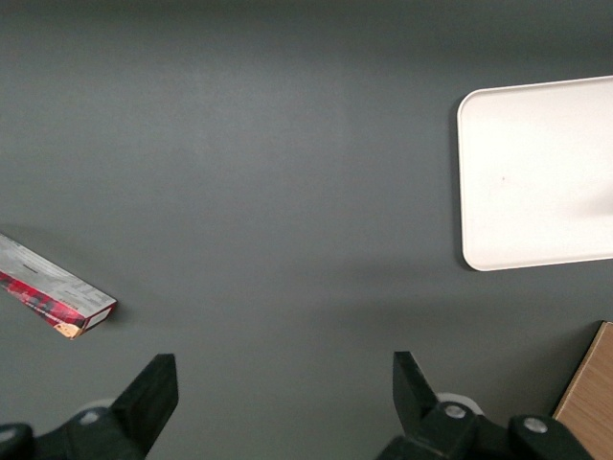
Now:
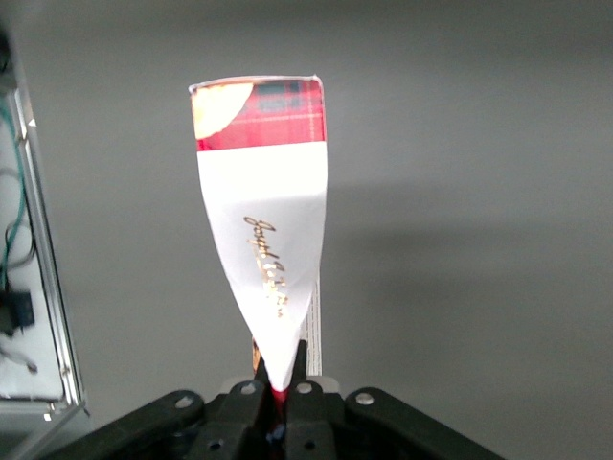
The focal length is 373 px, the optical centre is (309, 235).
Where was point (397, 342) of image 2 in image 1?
[178, 311]
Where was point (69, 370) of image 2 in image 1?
out of view
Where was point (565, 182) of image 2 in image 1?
[309, 169]
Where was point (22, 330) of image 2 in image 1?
out of view
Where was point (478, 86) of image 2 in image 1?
[232, 84]
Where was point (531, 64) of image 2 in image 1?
[273, 68]
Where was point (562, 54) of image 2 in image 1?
[297, 61]
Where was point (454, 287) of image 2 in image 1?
[224, 259]
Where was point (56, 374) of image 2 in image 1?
out of view
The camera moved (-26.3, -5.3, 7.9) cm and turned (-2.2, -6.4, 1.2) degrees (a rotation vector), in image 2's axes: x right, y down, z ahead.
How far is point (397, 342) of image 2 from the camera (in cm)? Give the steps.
Same point in image 1: (178, 311)
Lens distortion: small
Corrected for the turn = (178, 311) rotated by (2.2, 6.4, -1.2) degrees = (225, 296)
Shift in x = 225 - 397 = -172 px
Pixels from centre = 225 - 309 = -84 px
Depth = (focal length * move right - pixels from centre * move ahead) / shift = (373 * (-26.3) - (-84) * 7.9) / (-172) = (-9809.9 - (-663.6)) / (-172) = -9146.3 / (-172) = 53.2 cm
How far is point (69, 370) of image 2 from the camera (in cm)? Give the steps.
Same point in image 1: out of view, so can't triangulate
Depth by eye: about 60.1 cm
